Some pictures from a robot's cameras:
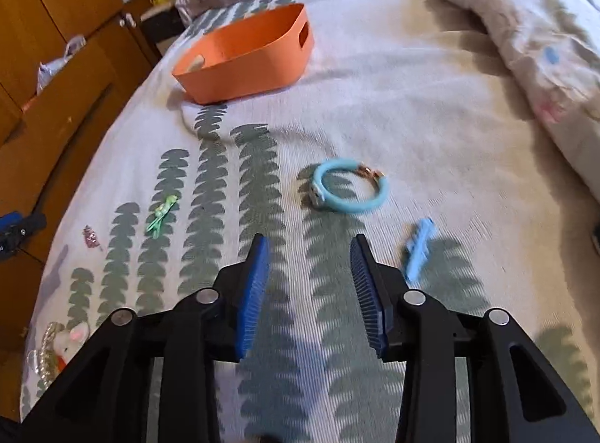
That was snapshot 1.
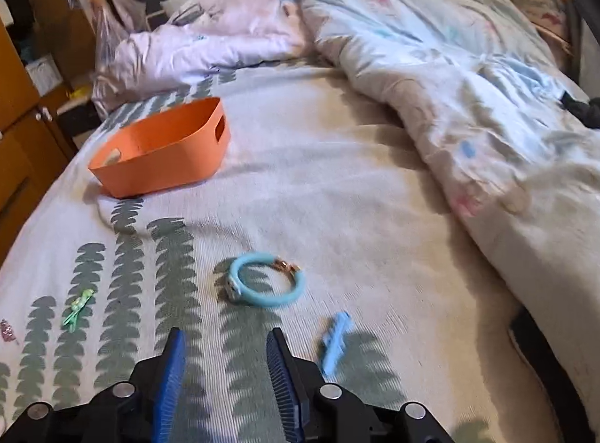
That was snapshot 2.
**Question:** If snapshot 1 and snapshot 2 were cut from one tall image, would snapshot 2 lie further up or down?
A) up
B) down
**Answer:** A

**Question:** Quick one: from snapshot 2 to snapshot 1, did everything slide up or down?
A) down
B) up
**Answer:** B

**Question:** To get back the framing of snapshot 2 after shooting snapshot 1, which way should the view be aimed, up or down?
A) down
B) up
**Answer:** B

